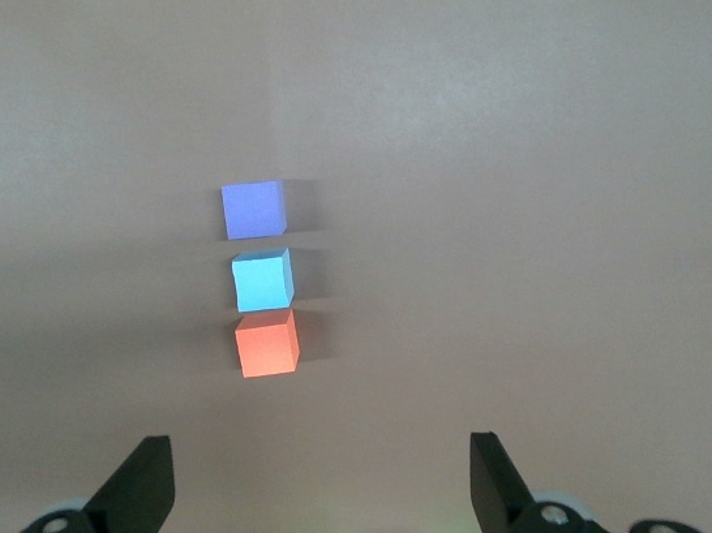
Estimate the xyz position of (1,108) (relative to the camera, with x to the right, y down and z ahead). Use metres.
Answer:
(-0.417, -0.186, 0.585)

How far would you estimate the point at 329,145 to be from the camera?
0.601 metres

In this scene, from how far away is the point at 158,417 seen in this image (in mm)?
679

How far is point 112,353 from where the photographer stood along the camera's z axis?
0.657 m

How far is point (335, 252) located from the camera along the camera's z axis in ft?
2.072

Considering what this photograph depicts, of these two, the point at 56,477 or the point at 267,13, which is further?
the point at 56,477

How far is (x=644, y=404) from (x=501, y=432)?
0.199 m

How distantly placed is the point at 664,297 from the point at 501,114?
322mm

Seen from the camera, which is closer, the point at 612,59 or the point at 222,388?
the point at 612,59

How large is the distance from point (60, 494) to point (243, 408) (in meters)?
0.292

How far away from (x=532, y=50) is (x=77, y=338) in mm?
667

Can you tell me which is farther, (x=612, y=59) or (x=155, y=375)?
(x=155, y=375)

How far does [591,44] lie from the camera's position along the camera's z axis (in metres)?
0.579

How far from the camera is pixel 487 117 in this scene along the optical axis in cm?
59.7

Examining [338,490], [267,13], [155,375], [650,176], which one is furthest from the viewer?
[338,490]

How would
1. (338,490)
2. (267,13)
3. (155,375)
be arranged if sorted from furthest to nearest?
(338,490)
(155,375)
(267,13)

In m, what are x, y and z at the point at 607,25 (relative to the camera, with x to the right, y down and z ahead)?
(0.291, -0.279, 0.575)

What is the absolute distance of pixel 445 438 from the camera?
2.273ft

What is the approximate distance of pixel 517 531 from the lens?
4.02 inches

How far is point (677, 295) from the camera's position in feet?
2.133

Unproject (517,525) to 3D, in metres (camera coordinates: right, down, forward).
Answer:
(0.033, 0.054, 0.104)

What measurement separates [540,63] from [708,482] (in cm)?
62.9

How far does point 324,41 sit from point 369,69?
6.1 centimetres
